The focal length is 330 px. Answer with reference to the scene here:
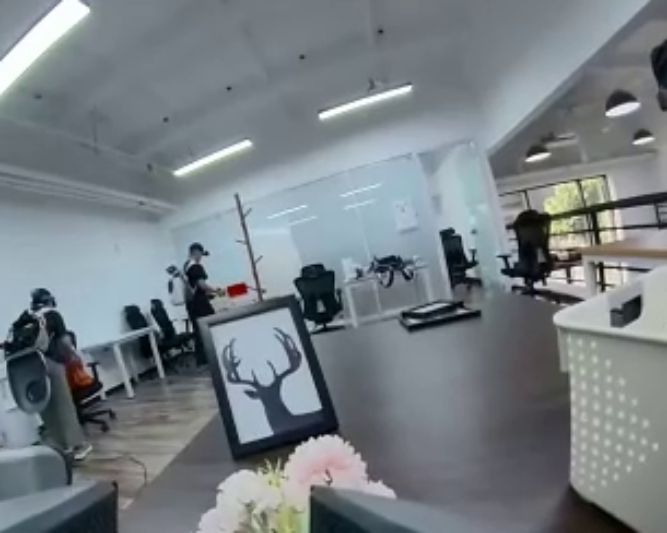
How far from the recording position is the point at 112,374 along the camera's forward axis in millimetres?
3421

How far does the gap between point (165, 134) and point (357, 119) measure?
2949 mm

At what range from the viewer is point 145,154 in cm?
474.4

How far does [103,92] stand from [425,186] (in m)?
4.526

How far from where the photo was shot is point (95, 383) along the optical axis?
96.67 inches

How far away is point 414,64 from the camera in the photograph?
15.741 feet

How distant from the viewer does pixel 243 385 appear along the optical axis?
1.376 ft

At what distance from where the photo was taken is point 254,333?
0.458 m

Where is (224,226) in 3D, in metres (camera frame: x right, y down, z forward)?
(-1.790, -0.724, 5.410)

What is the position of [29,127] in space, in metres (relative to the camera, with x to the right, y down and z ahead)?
(-2.870, -1.609, 2.367)

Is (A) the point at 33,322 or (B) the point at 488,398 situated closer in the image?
(B) the point at 488,398

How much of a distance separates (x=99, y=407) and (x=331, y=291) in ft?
10.619

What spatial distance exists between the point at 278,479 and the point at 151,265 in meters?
5.623

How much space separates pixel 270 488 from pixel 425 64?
5772 mm

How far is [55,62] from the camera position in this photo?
2442 mm

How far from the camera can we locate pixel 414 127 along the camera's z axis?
5.129 metres

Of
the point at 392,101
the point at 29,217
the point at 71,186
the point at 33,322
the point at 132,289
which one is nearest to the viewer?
the point at 33,322

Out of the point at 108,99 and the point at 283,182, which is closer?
the point at 108,99

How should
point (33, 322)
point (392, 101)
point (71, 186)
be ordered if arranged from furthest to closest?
point (392, 101) → point (71, 186) → point (33, 322)

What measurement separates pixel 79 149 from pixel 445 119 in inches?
204.95

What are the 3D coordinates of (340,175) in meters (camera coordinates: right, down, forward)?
(0.129, -1.386, 5.265)

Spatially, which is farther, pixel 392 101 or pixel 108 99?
pixel 392 101

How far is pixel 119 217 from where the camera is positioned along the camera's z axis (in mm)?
4490
